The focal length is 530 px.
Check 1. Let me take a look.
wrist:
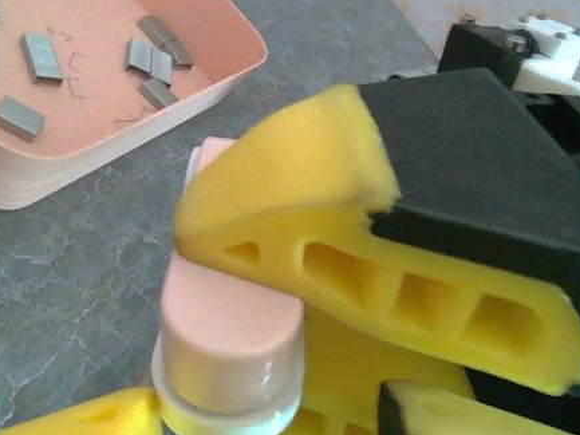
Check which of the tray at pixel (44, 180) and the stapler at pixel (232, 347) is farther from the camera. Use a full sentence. Of the tray at pixel (44, 180) and the stapler at pixel (232, 347), the camera is farther from the tray.
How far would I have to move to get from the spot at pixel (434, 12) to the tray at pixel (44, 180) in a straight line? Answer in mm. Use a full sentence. Taking depth into account, the spot at pixel (434, 12) and the tray at pixel (44, 180) are 619 millimeters apart.
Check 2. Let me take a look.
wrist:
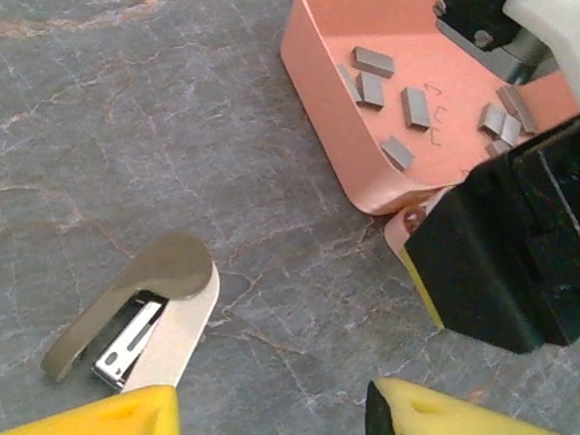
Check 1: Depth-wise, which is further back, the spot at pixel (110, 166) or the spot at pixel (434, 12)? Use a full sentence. From the camera's viewpoint, the farther of the spot at pixel (110, 166) and the spot at pixel (434, 12) is the spot at pixel (434, 12).
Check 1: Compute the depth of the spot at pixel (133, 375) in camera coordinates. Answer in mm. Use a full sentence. Relative to the camera, the spot at pixel (133, 375) sits at a depth of 193 millimeters.
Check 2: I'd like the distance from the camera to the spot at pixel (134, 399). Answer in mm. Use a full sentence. In camera coordinates, the spot at pixel (134, 399) has a depth of 82 millimeters.
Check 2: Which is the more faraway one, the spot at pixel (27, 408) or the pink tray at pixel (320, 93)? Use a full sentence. Out of the spot at pixel (27, 408) and the pink tray at pixel (320, 93), the one further from the camera is the pink tray at pixel (320, 93).
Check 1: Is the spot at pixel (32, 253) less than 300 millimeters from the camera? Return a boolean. true
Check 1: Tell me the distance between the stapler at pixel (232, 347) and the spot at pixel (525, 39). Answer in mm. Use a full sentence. The stapler at pixel (232, 347) and the spot at pixel (525, 39) are 135 millimeters apart.
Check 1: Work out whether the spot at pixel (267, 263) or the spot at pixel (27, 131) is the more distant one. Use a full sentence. Measured from the camera, the farther of the spot at pixel (267, 263) and the spot at pixel (27, 131) is the spot at pixel (27, 131).
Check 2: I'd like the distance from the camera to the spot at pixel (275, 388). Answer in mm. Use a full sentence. From where the picture was taken, the spot at pixel (275, 388) is about 209 millimeters away.
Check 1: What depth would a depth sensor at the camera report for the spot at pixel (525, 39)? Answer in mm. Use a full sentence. Along the camera's viewing axis, the spot at pixel (525, 39) is 158 millimeters out.
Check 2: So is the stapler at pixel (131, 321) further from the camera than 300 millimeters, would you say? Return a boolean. false
